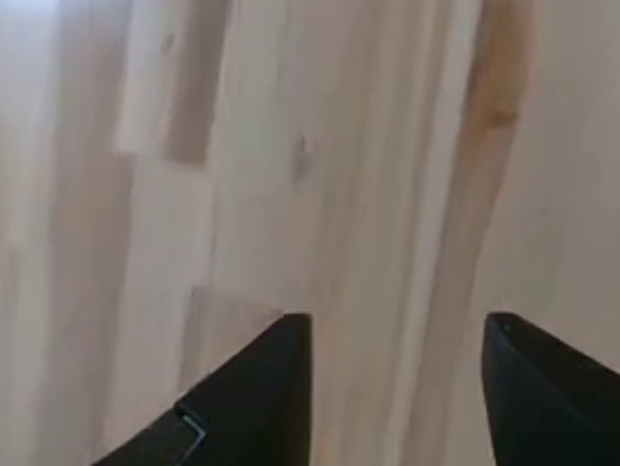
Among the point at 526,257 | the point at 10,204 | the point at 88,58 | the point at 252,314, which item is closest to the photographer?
the point at 526,257

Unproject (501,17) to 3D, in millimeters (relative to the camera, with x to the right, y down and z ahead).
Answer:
(51, -57, 196)

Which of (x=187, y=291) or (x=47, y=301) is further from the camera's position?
(x=47, y=301)

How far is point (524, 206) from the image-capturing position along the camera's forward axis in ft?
0.636

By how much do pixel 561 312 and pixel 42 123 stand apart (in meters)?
0.208

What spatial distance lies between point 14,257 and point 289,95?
0.473 feet

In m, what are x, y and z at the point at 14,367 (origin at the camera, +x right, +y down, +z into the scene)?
(-0.119, 0.055, 0.308)

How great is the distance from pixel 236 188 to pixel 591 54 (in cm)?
11.7

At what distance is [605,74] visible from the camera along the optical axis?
0.182 meters

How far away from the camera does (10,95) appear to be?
305 mm

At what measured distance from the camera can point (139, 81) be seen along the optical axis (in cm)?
26.7

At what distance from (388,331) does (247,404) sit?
5.69 inches

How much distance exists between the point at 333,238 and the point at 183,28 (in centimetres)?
9.2

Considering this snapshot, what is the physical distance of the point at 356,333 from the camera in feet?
0.729

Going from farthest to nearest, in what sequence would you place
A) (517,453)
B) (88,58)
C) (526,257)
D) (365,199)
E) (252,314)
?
(88,58)
(252,314)
(365,199)
(526,257)
(517,453)

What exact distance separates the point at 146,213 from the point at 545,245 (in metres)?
0.141

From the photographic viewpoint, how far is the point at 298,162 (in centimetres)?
23.1

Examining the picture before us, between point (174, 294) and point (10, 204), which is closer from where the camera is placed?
point (174, 294)

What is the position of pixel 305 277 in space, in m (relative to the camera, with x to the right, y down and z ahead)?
(-0.001, 0.014, 0.231)

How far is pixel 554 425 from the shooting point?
0.078 metres

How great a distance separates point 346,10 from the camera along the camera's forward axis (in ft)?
0.723

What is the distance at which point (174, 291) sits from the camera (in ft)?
0.855

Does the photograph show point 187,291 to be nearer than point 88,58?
Yes
